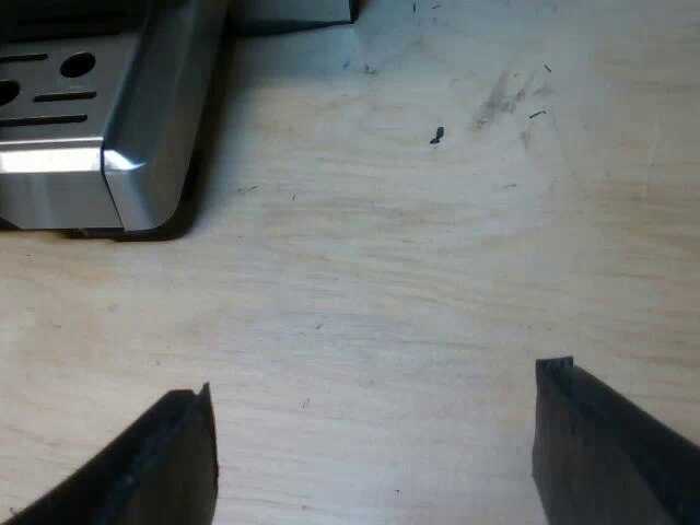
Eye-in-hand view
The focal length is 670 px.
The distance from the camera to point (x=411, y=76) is 40.3 centimeters.
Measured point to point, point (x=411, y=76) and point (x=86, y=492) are 36.2 centimeters apart.
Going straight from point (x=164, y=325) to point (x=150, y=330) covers 0.7 centimeters.
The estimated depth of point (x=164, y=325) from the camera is 33.1 centimeters.
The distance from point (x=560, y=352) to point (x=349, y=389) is 9.6 centimeters.
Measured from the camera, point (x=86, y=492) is 7.7 centimeters away.
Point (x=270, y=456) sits 28.9 centimeters from the camera.
